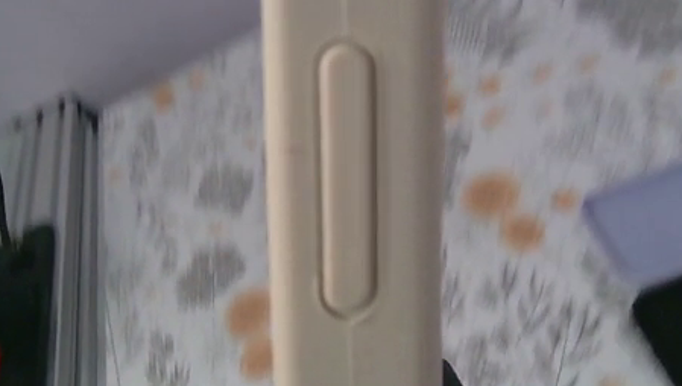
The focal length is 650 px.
Work out how far the point at (52, 11) is from the point at (570, 87).
Options: 26.5 cm | 18.4 cm | 38.2 cm | 55.1 cm
-> 55.1 cm
Quick one: the point at (239, 221) or the point at (52, 11), which is farther out from the camera?
Options: the point at (52, 11) | the point at (239, 221)
-> the point at (52, 11)
How far is the point at (9, 239) located from the point at (653, 367)?
Options: 57.6 cm | 33.3 cm
-> 57.6 cm
Next: the point at (570, 87) or the point at (56, 79), which is closer to the camera?
Options: the point at (570, 87) | the point at (56, 79)
-> the point at (570, 87)
